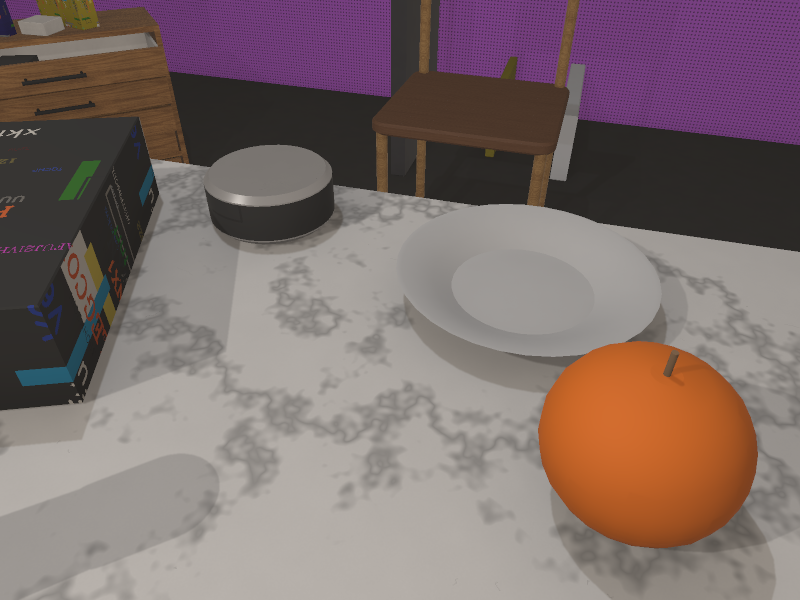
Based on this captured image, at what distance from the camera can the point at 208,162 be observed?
2.307m

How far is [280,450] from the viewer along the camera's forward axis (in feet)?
0.880

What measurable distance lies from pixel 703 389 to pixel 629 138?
2.556 m

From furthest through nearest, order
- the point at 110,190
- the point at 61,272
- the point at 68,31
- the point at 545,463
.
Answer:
the point at 68,31
the point at 110,190
the point at 61,272
the point at 545,463

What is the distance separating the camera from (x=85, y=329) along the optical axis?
11.72 inches

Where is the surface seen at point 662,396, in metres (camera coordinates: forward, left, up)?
(0.202, -0.087, -0.032)

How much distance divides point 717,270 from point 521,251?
121mm

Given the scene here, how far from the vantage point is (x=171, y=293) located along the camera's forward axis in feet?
1.169

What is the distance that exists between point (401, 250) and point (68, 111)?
1.795 metres

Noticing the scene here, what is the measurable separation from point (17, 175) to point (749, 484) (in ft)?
1.259

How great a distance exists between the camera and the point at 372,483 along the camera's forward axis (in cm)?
25.5

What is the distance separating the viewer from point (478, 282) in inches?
14.20

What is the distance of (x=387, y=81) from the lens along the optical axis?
2.831 m

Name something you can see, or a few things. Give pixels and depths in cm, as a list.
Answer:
- plate [528,280]: 36.3 cm

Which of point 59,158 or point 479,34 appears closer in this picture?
point 59,158

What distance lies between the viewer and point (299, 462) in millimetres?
263

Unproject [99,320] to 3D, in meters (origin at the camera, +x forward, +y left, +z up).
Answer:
(0.316, 0.156, -0.011)

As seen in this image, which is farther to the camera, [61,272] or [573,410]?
[61,272]
